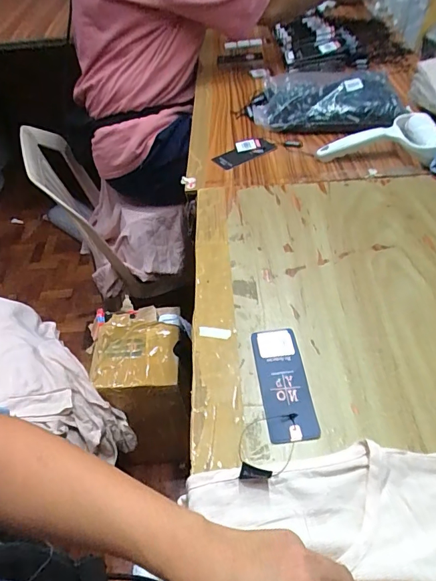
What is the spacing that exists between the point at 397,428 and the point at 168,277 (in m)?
0.85

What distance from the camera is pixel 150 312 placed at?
1.04 meters

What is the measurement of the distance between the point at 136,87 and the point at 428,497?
882 millimetres

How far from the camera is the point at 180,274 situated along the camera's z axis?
116.2 centimetres

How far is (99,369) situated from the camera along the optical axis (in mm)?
966

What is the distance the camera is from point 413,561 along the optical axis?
0.30 meters

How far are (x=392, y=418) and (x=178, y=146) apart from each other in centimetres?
76.9

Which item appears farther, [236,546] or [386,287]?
[386,287]

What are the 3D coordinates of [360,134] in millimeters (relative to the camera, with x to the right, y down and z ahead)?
(222, -245, 660)

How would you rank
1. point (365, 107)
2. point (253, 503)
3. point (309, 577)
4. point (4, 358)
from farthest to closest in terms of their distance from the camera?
point (4, 358)
point (365, 107)
point (253, 503)
point (309, 577)

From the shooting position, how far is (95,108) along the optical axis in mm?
955

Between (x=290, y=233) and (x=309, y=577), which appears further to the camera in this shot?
(x=290, y=233)

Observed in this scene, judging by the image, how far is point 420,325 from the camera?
444 millimetres

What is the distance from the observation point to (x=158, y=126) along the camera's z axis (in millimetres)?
942

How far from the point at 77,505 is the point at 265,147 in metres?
0.62

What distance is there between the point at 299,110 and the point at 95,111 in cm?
47.8

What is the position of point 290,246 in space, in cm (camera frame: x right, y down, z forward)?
(9.2, -5.6, 53.8)

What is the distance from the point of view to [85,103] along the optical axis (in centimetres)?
97.0

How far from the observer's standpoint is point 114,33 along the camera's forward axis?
84.7 centimetres

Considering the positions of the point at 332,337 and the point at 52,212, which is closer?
the point at 332,337

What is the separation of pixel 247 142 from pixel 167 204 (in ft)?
1.34

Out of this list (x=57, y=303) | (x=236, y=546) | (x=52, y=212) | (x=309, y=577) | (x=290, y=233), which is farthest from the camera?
(x=52, y=212)

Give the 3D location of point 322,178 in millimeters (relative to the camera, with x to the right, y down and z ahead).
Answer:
(162, -174, 653)
